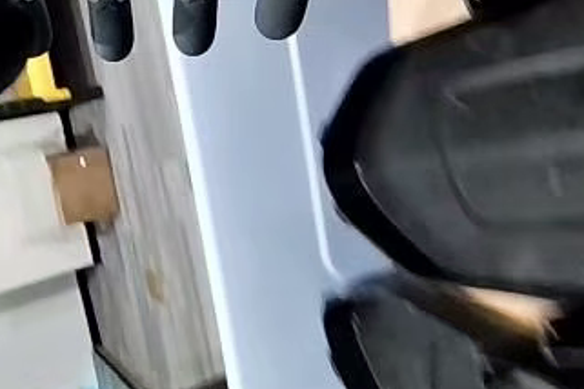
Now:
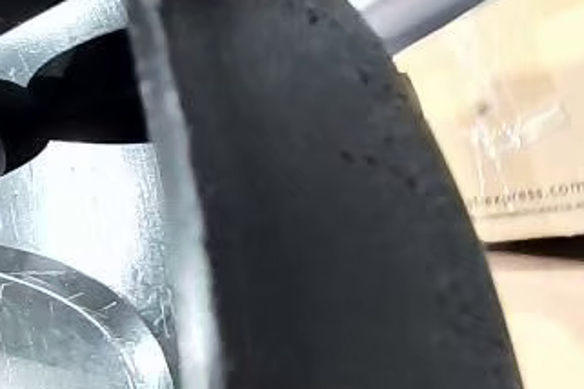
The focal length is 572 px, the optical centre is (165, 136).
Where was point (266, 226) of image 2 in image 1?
on the gripper
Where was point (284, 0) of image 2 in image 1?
moved
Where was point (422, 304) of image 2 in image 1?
on the gripper
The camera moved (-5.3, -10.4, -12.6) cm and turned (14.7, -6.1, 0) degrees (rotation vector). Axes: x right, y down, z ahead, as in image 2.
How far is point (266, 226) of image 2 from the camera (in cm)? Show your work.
Same point in image 1: it moves with the camera, so can't triangulate
Depth by eye ≈ 4.8 cm
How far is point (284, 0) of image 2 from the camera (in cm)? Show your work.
Same point in image 1: it moved, so can't triangulate
Depth by eye ≈ 6.5 cm
